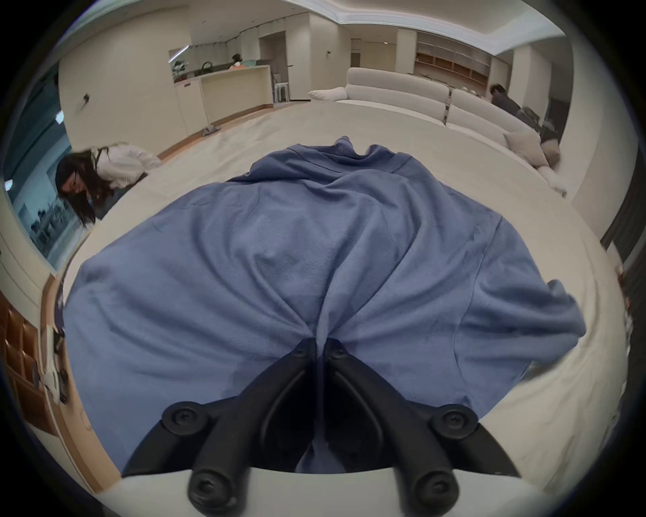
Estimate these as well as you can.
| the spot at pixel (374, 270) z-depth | 152 millimeters |
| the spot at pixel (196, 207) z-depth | 192 millimeters |
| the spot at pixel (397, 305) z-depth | 137 millimeters |
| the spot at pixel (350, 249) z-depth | 159 millimeters |
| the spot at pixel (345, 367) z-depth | 97 millimeters |
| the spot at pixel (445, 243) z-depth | 169 millimeters |
